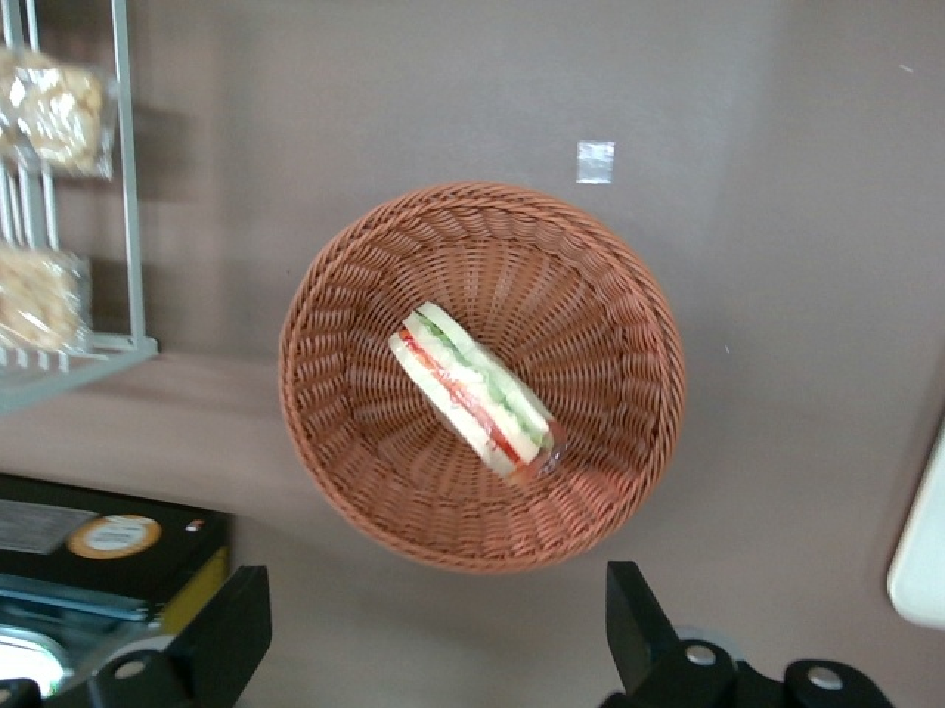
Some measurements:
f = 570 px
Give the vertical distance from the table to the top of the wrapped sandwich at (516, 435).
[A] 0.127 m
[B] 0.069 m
[A]

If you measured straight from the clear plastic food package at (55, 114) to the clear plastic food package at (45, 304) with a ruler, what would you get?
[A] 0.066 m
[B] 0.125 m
[B]

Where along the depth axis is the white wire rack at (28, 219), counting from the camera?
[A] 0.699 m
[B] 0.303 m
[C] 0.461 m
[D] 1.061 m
[C]

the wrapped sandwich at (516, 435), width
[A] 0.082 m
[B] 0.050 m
[B]

